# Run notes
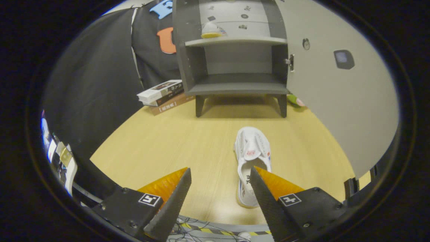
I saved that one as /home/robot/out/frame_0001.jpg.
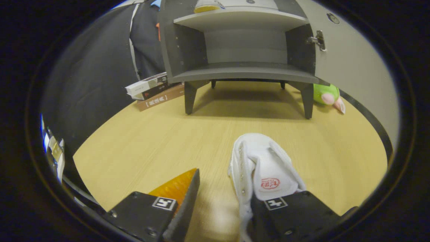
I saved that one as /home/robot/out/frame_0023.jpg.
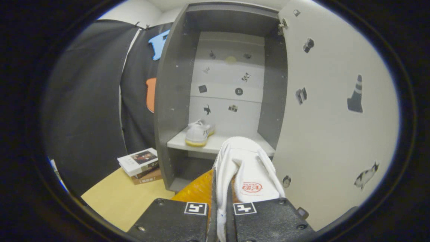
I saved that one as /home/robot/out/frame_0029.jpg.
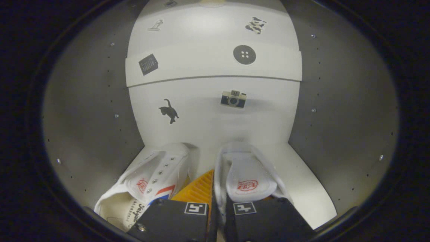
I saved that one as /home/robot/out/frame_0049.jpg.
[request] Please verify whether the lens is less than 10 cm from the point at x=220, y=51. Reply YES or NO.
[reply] NO.
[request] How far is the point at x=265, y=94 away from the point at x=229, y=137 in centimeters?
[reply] 11.7 cm.
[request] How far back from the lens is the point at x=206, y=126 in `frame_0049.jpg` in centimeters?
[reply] 22.7 cm.
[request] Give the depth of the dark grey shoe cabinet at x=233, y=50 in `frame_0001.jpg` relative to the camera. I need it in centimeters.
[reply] 50.0 cm.
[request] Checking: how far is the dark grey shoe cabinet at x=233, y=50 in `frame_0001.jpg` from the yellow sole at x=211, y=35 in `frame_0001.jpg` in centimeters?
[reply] 25.2 cm.
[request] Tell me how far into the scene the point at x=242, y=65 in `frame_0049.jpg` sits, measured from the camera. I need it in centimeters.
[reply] 18.1 cm.
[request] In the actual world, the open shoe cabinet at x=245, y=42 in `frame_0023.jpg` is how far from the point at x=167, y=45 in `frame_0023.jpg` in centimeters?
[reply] 33.2 cm.
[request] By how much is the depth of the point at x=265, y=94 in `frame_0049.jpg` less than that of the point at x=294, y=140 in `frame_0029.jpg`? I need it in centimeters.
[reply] 4.2 cm.
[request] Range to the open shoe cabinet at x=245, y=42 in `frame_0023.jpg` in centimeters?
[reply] 37.7 cm.
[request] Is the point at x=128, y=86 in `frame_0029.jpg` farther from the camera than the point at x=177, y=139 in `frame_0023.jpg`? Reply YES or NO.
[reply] YES.
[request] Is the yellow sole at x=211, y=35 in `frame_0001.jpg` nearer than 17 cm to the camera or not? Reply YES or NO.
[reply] NO.
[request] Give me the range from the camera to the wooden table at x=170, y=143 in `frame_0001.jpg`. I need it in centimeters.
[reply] 34.8 cm.
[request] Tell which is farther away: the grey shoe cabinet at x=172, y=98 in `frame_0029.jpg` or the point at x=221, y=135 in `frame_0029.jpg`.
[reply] The point at x=221, y=135 in `frame_0029.jpg`.
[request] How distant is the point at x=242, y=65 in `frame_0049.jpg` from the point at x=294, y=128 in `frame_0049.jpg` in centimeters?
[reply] 18.4 cm.
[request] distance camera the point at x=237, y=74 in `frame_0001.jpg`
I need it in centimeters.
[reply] 54.9 cm.
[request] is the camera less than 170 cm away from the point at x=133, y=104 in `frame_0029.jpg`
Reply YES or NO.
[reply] YES.
